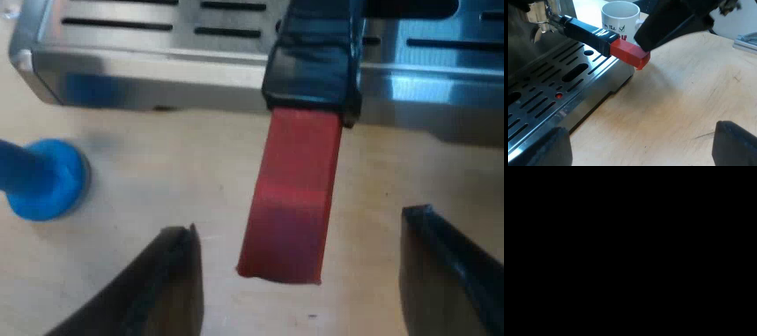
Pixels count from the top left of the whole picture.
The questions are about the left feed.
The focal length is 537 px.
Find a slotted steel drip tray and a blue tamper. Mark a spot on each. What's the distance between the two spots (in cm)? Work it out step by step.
Slotted steel drip tray: pixel (176, 10), depth: about 29.0 cm
Blue tamper: pixel (39, 177), depth: about 30.5 cm
Gap across the image: about 12.1 cm
Depth gap = 30.5 - 29.0 = 1.5 cm
Total distance = sqrt(gap across the image^2 + depth gap^2) = sqrt(12.1^2 + 1.5^2) = 12.2 cm
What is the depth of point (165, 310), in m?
0.092
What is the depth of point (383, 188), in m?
0.299
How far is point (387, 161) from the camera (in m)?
0.302
